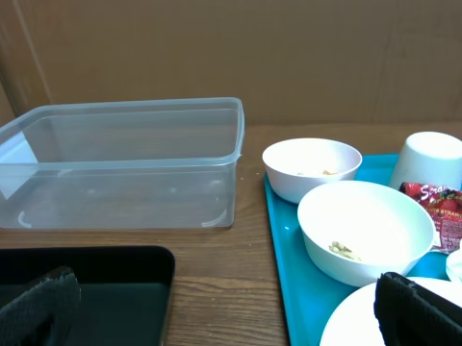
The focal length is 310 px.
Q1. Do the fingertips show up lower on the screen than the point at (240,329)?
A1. No.

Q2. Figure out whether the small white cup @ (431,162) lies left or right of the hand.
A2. Right.

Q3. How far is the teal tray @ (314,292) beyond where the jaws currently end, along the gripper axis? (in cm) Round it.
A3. 13 cm.

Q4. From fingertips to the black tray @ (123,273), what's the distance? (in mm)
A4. 231 mm.

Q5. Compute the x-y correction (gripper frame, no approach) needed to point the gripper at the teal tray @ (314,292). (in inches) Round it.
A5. Right 3 in, down 6 in.

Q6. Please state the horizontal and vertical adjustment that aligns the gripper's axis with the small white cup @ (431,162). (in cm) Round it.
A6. Right 21 cm, down 6 cm.

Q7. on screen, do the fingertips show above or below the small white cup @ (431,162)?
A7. Below.

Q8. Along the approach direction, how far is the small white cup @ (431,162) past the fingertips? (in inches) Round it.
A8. 9 in.

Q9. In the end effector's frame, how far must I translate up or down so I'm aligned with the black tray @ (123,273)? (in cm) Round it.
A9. Down 14 cm.

